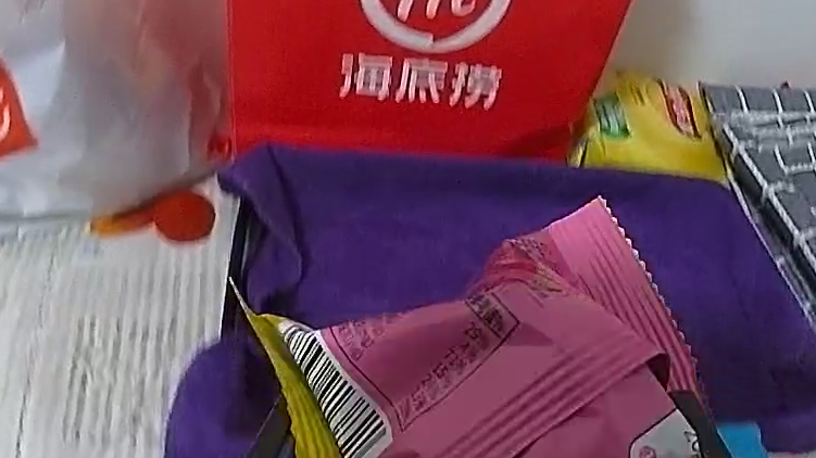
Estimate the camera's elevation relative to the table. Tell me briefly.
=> The camera is at 29.0 cm.
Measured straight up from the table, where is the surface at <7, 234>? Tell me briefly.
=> It's 0.0 cm up.
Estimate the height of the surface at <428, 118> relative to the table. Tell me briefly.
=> It's 5.9 cm up.
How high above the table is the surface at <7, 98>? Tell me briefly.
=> It's 10.5 cm up.
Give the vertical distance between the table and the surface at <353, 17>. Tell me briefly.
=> Its height is 12.4 cm.
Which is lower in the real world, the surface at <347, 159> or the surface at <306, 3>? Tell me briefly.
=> The surface at <347, 159> is lower.
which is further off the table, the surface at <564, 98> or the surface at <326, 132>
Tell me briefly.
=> The surface at <564, 98> is higher.
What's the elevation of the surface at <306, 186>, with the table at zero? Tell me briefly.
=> It's 1.5 cm up.
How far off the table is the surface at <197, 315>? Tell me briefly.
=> Its height is 0.0 cm.
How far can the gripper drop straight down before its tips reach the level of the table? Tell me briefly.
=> The tips are 17.7 cm up.
